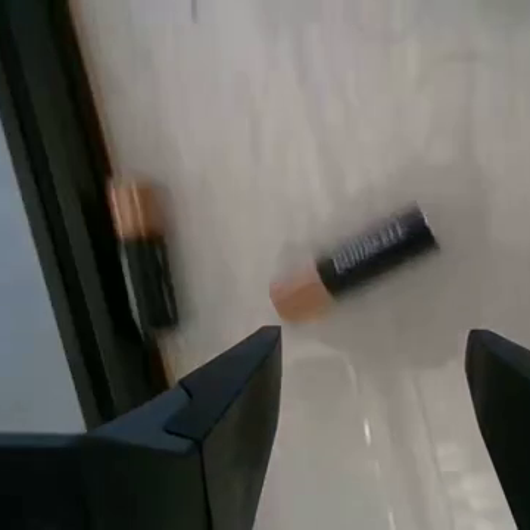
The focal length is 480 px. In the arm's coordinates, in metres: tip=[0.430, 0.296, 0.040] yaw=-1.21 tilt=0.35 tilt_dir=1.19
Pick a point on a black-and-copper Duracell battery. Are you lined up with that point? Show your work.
Black-and-copper Duracell battery: pixel (396, 240)
Going straight down, the gripper lands at: (386, 320)
Error right in the image ≈ 0.004 m
Error up in the image ≈ 0.024 m
Image right, in the arm's axes = (cos(yaw), sin(yaw)) = (cos(-1.21), sin(-1.21)) = (0.353, -0.936)
Image up, in the arm's axes = (-sin(yaw), cos(yaw)) = (0.936, 0.353)
Move = error right × image right + error up × image up = 0.004 × (0.353, -0.936) + 0.024 × (0.936, 0.353) = (0.024, 0.005) m
Goal = tip + move = (0.430, 0.296) + (0.024, 0.005) = (0.454, 0.301) m
Distance to move = √(0.024² + 0.005²) = 0.025 m
Lined up (within 0.02 m)? 0.025 ≥ 0.02, so no
